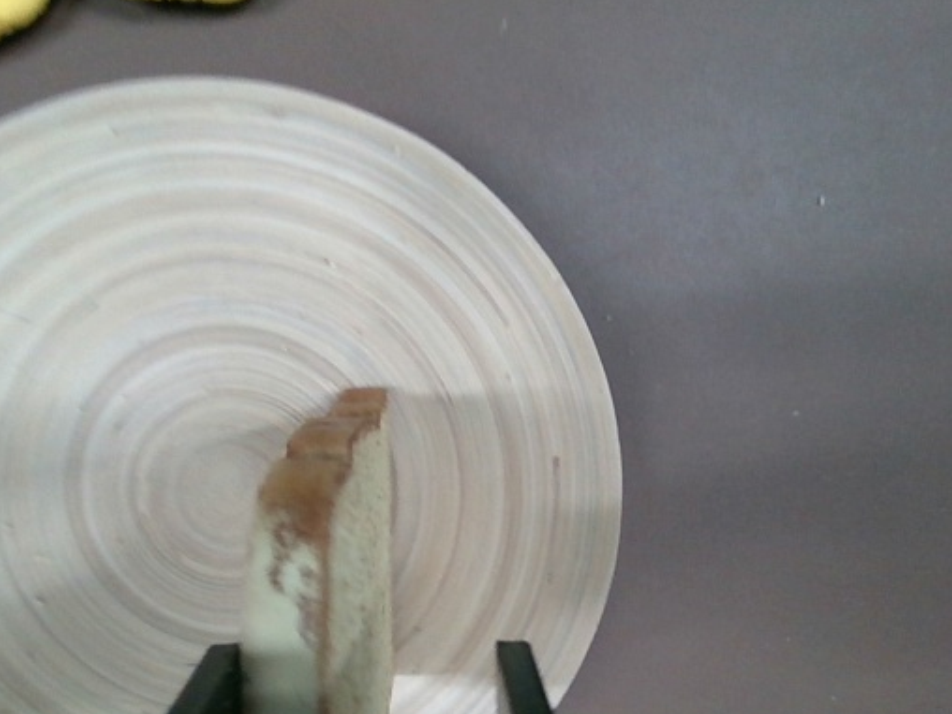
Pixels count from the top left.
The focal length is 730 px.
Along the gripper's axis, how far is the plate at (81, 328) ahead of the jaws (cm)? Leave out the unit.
11.8

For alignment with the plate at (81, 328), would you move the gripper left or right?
left

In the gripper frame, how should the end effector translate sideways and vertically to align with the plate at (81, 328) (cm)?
11.4 to the left / 7.8 up

